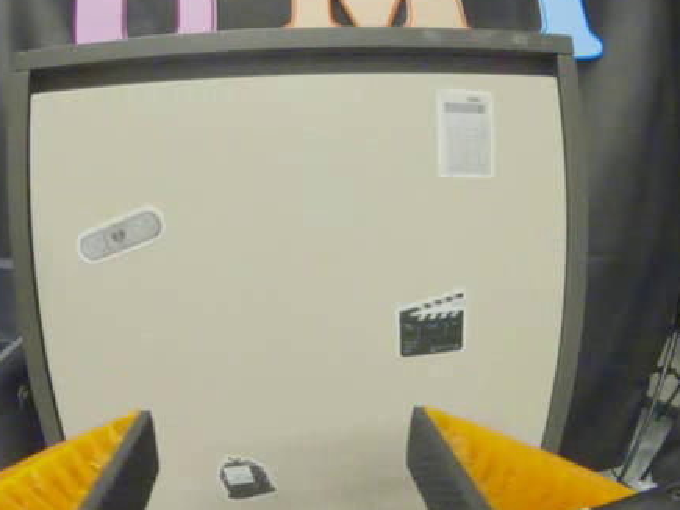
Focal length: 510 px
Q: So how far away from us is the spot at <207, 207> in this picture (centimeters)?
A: ~28.2 cm
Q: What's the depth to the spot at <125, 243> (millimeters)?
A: ~279 mm
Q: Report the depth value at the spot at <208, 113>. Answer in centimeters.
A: ~27.4 cm
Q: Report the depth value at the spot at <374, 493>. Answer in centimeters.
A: ~31.7 cm
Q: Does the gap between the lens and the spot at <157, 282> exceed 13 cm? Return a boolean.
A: true
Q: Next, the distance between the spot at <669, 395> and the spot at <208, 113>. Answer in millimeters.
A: ~1135 mm
